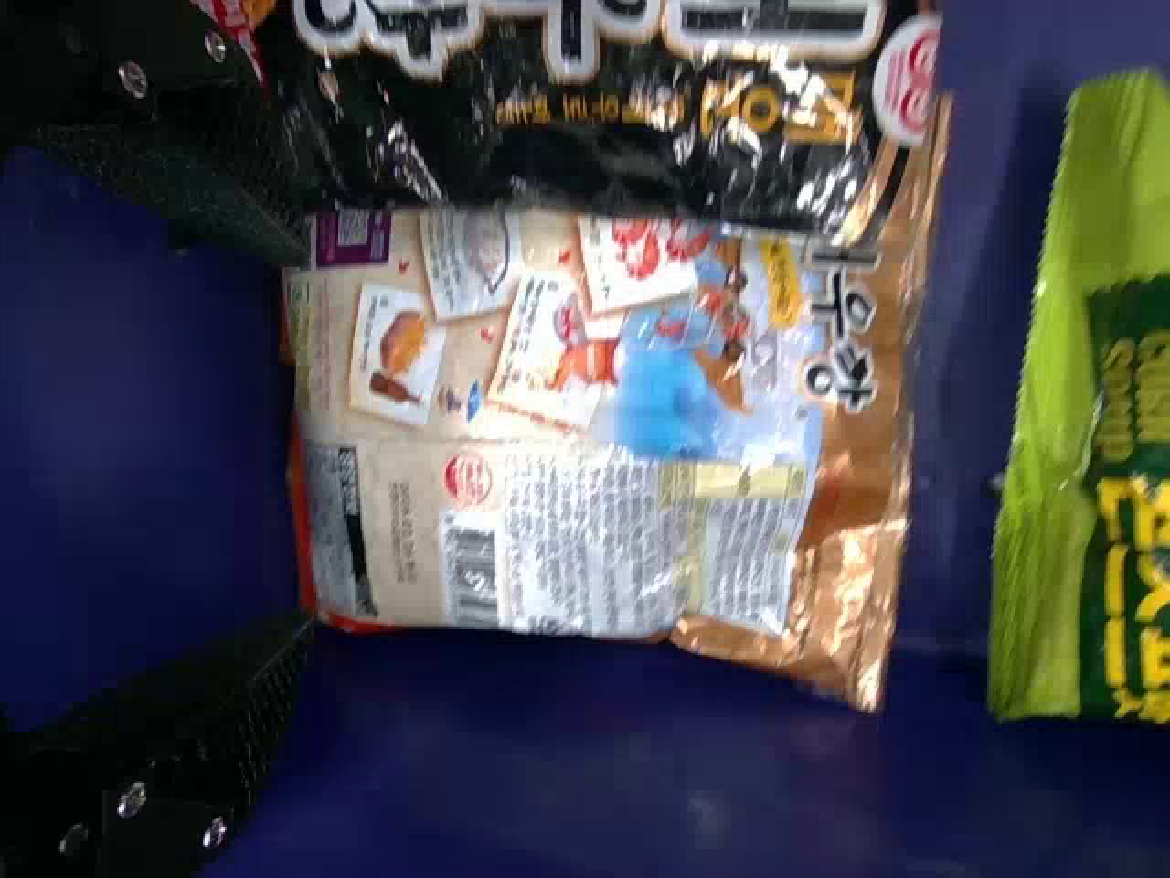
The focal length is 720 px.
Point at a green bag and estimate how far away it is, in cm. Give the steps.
Location: (1097, 514)
Edge pixels: (1078, 86), (1078, 716)
Size in pixels = 716 − 86 = 630 px
Actual size ≈ 15.8 cm
Distance = focal length × actual size / size in pixels = 720 × 15.8 / 630 = 18.1 cm
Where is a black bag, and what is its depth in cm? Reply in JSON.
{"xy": [585, 110], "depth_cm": 16.7}
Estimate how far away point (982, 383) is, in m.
0.216
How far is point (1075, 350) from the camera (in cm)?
17.7
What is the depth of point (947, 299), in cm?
21.3
